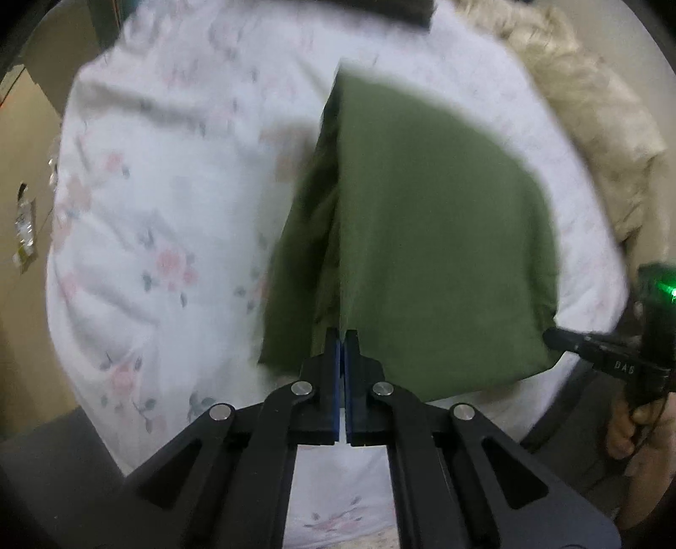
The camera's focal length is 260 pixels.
* **the green pants at x=422, y=236 distance from lens:** 0.16 m
* **point x=440, y=172/point x=128, y=314 farther from lens:** point x=440, y=172
* **the green pants at x=422, y=236 distance from the floral quilt at x=148, y=190:** 0.20 m
* **sensor-to-floral quilt at x=148, y=190 distance:** 0.15 m
* **sensor-to-point x=184, y=159 distance:** 0.16 m
* **depth of point x=252, y=84:** 0.19 m
* **distance camera to point x=507, y=210:** 0.18 m
